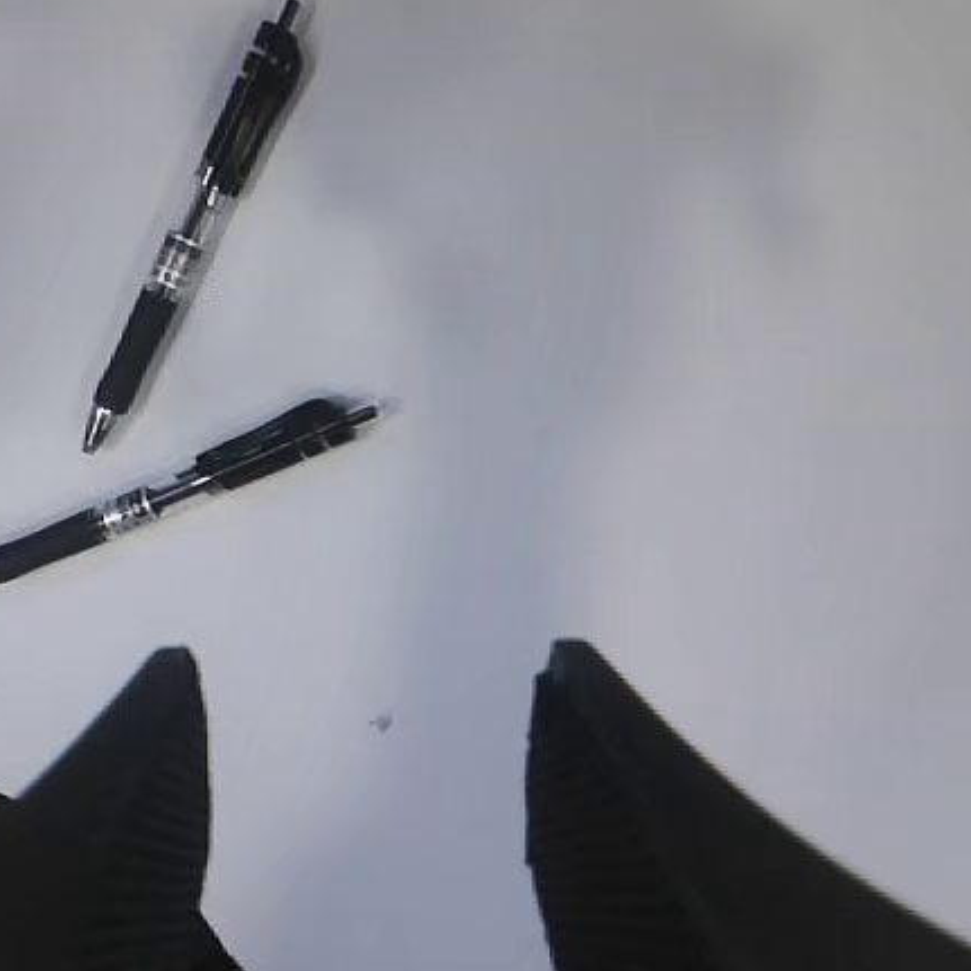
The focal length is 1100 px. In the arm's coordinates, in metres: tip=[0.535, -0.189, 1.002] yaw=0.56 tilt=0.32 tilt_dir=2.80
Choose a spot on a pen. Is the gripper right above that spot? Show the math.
Pen: pixel (269, 70)
Going straight down, the gripper lands at: (493, 408)
Error right in the image ≈ -0.066 m
Error up in the image ≈ 0.097 m
Image right, in the arm's axes = (cos(yaw), sin(yaw)) = (cos(0.56), sin(0.56)) = (0.847, 0.531)
Image up, in the arm's axes = (-sin(yaw), cos(yaw)) = (-0.531, 0.847)
Move = error right × image right + error up × image up = -0.066 × (0.847, 0.531) + 0.097 × (-0.531, 0.847) = (-0.107, 0.047) m
Target = tip + move = (0.535, -0.189) + (-0.107, 0.047) = (0.428, -0.142) m
Distance to move = √((-0.107)² + 0.047²) = 0.117 m
Lined up (within 0.02 m)? 0.117 ≥ 0.02, so no
